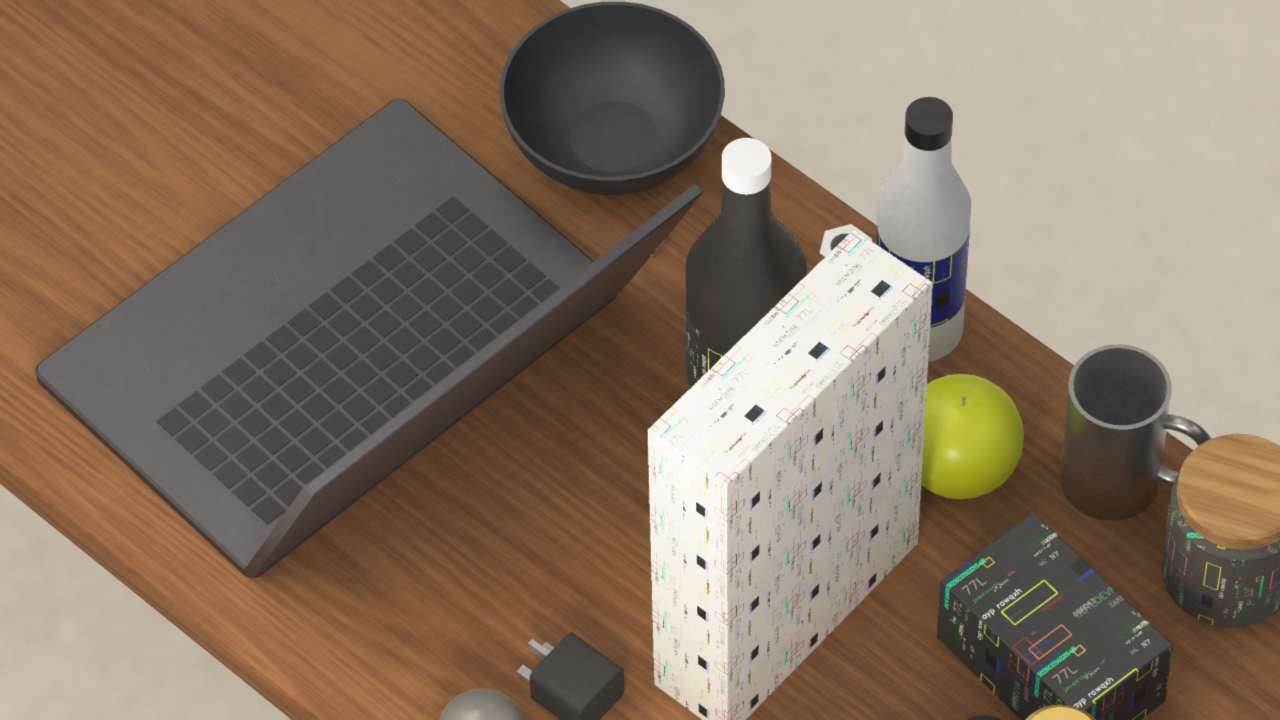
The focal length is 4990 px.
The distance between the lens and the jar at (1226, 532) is 3.10 meters.
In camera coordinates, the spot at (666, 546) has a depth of 3.02 meters.
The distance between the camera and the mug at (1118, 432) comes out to 3.15 meters.
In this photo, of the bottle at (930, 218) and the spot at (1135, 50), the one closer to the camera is the bottle at (930, 218).
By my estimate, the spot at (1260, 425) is 4.22 meters from the camera.
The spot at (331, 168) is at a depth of 3.39 meters.
